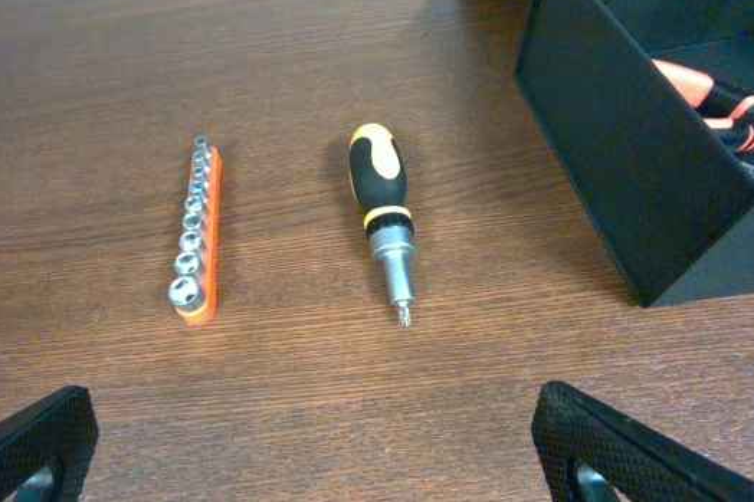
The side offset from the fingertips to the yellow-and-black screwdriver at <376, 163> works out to 3 centimetres right.
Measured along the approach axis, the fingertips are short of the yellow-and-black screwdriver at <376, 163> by 17 centimetres.
